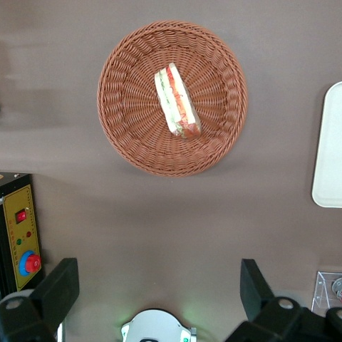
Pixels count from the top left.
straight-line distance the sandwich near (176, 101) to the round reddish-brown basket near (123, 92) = 147 mm
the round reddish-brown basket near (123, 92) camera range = 583 mm
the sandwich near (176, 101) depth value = 492 mm
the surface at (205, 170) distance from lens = 615 mm
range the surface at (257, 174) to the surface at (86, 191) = 398 mm
